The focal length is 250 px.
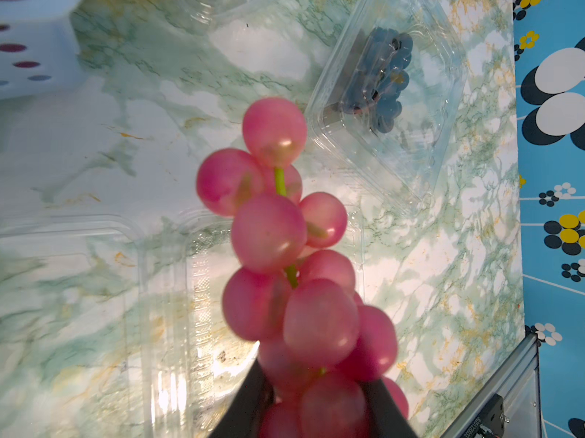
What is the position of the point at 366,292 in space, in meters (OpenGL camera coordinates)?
(0.083, -0.075, -0.269)

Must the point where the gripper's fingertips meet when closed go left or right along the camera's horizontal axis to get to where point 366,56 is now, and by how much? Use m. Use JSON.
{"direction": "right", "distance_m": 0.050}

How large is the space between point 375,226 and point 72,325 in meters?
0.255

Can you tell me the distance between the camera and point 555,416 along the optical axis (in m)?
0.544

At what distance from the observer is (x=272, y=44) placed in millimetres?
201

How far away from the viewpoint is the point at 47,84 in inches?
5.20

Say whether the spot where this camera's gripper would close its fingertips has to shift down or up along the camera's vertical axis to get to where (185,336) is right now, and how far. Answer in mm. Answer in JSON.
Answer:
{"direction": "down", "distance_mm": 31}

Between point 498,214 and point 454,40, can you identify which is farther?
point 498,214

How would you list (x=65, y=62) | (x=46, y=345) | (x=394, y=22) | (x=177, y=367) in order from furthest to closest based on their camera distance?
(x=394, y=22), (x=177, y=367), (x=46, y=345), (x=65, y=62)

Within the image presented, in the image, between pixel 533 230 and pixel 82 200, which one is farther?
pixel 533 230

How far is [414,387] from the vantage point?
31.9 centimetres

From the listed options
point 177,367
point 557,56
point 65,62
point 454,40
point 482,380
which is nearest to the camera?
point 65,62

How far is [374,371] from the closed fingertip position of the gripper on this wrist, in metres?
0.036

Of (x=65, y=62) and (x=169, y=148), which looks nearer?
(x=65, y=62)

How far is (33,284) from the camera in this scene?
5.63 inches

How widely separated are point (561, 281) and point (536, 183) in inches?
8.10

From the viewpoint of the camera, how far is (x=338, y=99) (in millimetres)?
166

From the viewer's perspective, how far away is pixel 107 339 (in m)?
0.160

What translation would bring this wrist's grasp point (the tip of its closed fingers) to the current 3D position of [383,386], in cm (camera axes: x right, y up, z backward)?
(1.9, 0.3, 2.9)

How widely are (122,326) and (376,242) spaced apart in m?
0.232

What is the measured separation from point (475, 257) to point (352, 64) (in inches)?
15.14

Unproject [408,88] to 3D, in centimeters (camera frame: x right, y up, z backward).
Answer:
(14.6, 15.3, -29.1)

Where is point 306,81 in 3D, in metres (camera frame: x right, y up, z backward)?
(0.014, 0.119, -0.219)

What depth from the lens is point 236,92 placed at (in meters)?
0.189

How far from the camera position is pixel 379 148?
27.0 cm

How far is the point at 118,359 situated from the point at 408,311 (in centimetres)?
29.3

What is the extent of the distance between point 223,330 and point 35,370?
9.8 cm
